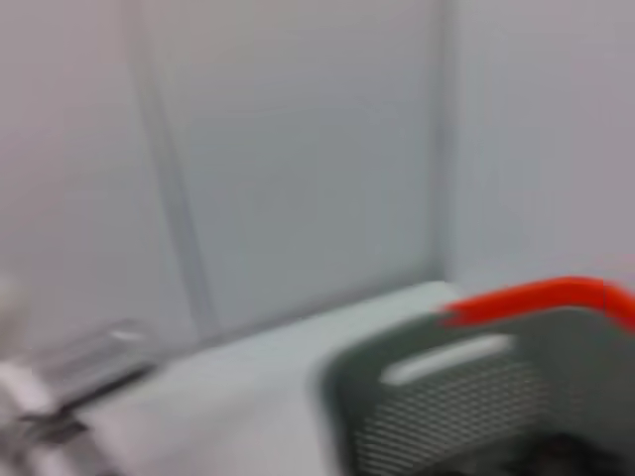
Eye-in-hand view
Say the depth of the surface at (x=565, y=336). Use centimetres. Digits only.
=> 50.2
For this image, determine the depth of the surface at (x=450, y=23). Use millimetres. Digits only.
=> 678
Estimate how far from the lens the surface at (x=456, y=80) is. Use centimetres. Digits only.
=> 71.3
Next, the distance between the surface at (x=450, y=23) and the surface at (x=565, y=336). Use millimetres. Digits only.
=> 373
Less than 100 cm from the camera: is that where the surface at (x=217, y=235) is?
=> yes
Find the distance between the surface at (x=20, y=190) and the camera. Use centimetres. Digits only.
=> 61.0
